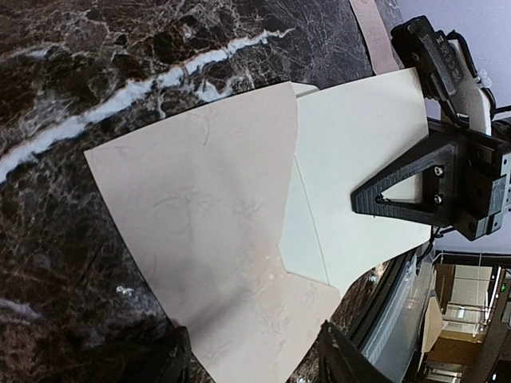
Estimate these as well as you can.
What translation, sideways and vertical only, points the jaws at the sheet seen at <194, 183>?
Answer: 2.3 cm left; 4.9 cm up.
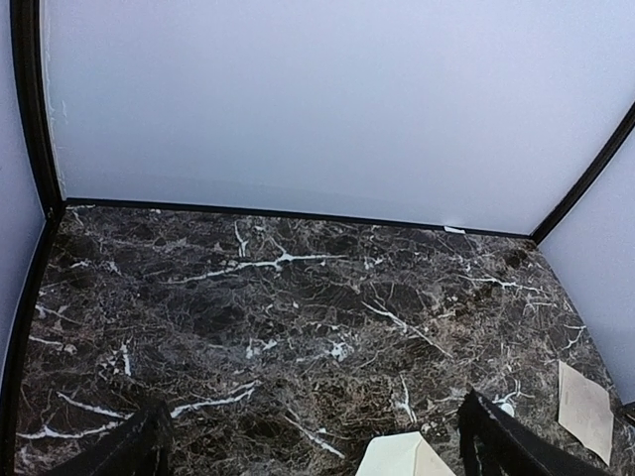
What translation, sideways and vertical only, points the jaws at the cream envelope seen at <395, 455>?
Answer: 10.1 cm right; 29.2 cm down.
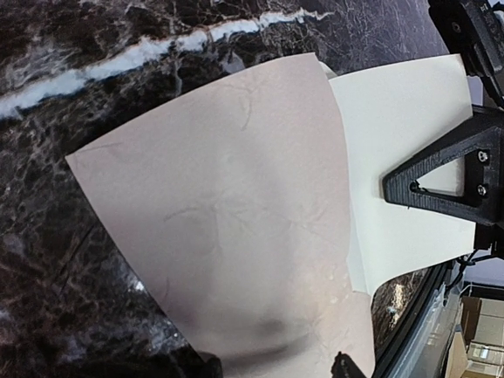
What translation, sideways and vertical only, points the jaws at the sheet seen at <218, 191>?
Answer: 1.9 cm left; 5.5 cm up.
